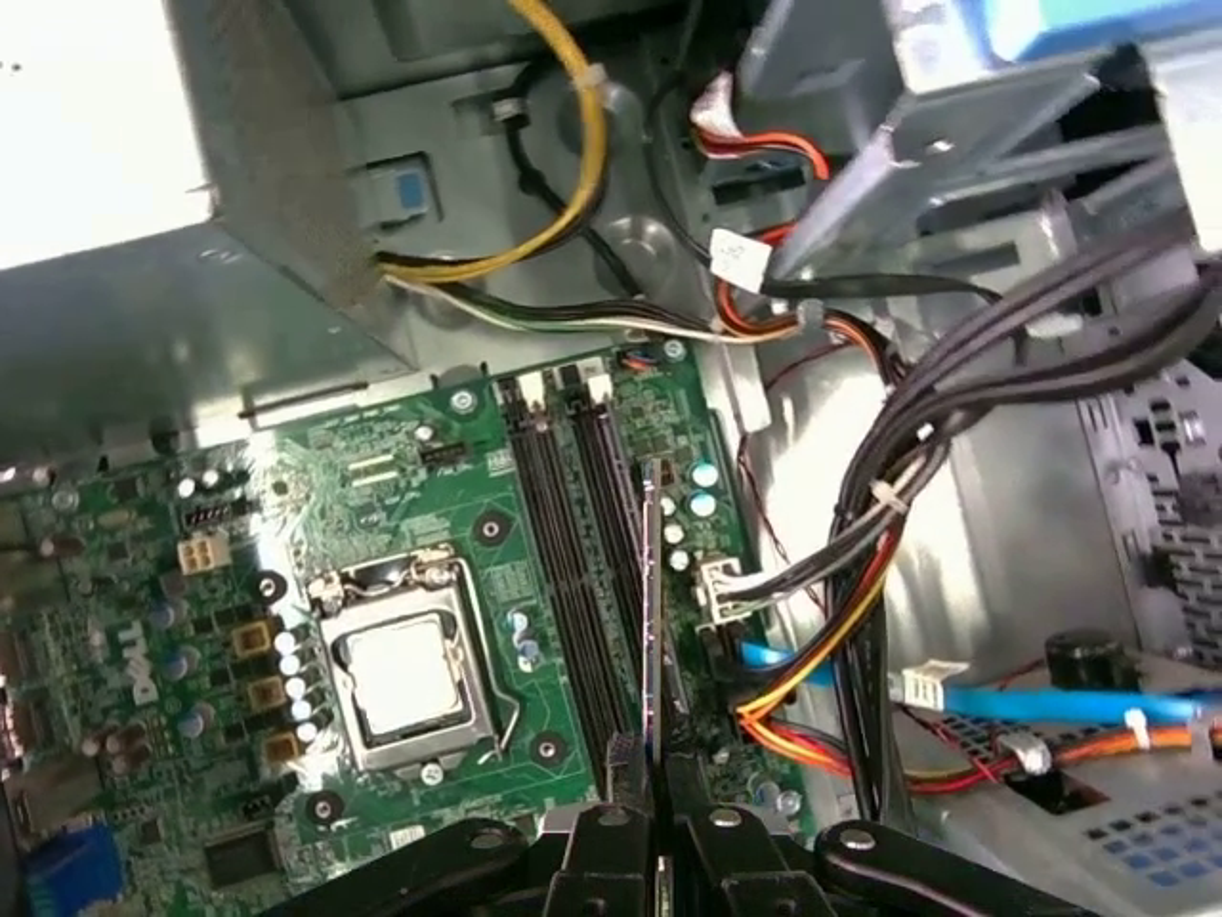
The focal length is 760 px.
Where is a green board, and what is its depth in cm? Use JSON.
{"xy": [337, 491], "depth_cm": 25.0}
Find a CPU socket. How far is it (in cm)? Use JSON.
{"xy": [409, 673], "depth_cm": 24.4}
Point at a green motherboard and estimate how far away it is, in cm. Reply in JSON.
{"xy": [316, 640], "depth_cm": 24.5}
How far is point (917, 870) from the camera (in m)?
0.092
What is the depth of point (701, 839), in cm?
9.9
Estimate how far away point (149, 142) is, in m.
0.110
